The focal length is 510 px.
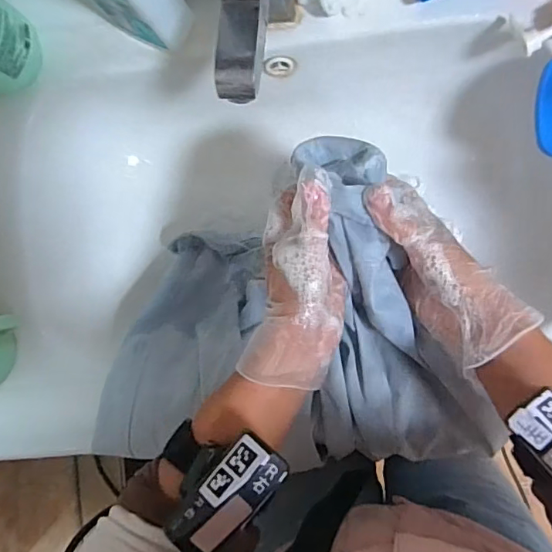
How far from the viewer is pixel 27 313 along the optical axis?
1.731ft

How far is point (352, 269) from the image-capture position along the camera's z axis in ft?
1.232

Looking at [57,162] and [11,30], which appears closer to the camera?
[11,30]

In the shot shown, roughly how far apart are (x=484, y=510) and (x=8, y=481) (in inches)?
24.88

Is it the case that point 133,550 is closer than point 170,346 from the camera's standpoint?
Yes

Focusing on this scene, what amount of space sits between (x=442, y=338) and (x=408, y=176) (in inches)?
10.62

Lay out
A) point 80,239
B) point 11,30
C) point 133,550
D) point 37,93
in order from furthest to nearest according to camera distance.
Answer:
1. point 80,239
2. point 37,93
3. point 11,30
4. point 133,550

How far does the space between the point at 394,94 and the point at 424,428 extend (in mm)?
351

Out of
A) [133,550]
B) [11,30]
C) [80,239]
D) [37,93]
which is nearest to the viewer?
[133,550]

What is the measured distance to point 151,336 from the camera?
20.19 inches

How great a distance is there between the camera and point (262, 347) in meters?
0.340

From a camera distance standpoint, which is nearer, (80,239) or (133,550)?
(133,550)

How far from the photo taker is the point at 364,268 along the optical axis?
14.30 inches

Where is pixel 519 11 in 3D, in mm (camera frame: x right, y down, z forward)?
(219, -237, 431)

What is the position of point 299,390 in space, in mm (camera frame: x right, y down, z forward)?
(17, 76, 346)

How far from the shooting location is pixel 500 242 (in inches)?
20.32

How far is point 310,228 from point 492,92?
0.295 meters

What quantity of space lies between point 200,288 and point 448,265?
0.285 metres

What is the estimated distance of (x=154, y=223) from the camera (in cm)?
60.1

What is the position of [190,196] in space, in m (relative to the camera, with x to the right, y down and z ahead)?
(-0.100, -0.096, 0.610)

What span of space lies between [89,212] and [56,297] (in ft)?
0.315

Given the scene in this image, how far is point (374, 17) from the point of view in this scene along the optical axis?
46.1cm

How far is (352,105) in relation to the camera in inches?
22.37
